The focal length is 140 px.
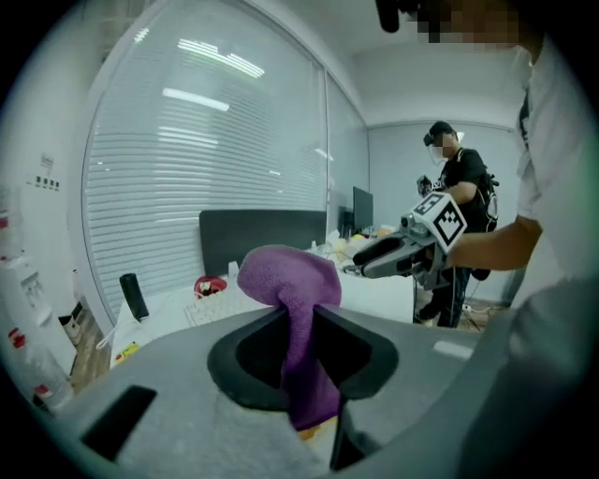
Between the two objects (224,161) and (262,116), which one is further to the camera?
(262,116)

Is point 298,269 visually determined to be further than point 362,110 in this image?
No

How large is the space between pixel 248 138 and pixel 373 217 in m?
2.02

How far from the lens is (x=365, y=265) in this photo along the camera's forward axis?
0.21 m

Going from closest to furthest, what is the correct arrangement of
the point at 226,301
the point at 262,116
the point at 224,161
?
1. the point at 226,301
2. the point at 224,161
3. the point at 262,116

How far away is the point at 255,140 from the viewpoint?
1.813ft

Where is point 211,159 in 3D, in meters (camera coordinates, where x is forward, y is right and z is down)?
(0.430, -0.325, -0.285)

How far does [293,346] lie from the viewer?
9.4 centimetres

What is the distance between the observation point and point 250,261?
0.12 m

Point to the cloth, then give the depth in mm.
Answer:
(292,299), 102 mm

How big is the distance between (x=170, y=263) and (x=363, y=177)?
207.5cm

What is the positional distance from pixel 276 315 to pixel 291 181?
0.78 meters

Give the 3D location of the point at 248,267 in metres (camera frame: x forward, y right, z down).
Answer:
(0.123, -0.047, 0.027)

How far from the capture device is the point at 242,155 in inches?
20.66

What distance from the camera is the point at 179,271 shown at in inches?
15.39

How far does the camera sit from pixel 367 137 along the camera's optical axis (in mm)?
1787

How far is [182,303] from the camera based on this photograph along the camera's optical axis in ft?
1.05
